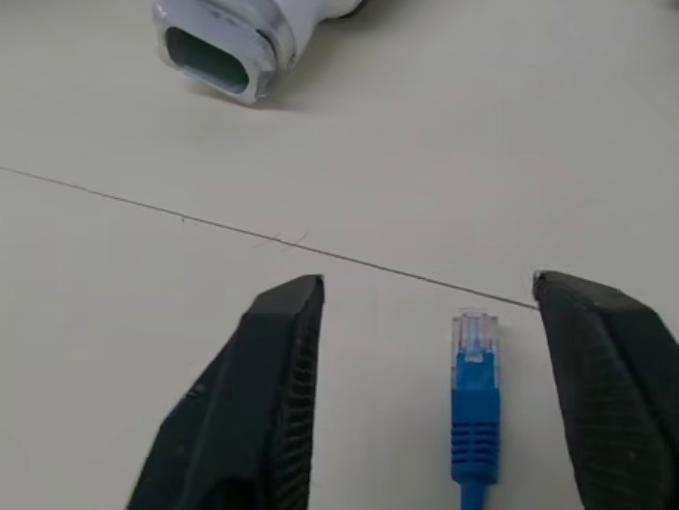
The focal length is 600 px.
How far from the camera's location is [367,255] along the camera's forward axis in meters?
0.190

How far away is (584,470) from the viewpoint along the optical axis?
0.077 m

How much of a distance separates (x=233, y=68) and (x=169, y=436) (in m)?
0.200

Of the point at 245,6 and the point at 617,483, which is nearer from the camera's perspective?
the point at 617,483

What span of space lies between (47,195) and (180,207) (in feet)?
0.187

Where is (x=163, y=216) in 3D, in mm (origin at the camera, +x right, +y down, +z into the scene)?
(-62, -14, 213)

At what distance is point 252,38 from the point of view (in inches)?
8.76

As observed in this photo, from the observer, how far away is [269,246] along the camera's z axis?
7.87 inches

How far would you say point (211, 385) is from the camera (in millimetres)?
70

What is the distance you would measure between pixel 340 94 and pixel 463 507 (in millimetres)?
166

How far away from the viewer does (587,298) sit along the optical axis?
0.079 m

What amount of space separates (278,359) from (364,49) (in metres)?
0.210

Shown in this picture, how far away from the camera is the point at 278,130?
0.761 feet

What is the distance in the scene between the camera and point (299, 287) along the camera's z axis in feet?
0.300

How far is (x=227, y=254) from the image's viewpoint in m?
0.200

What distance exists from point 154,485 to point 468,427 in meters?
0.088

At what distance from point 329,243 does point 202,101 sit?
0.306 feet

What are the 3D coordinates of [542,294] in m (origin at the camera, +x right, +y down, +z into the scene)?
(0.034, 0.007, 0.097)

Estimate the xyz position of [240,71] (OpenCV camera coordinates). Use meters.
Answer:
(-0.039, -0.074, 0.240)
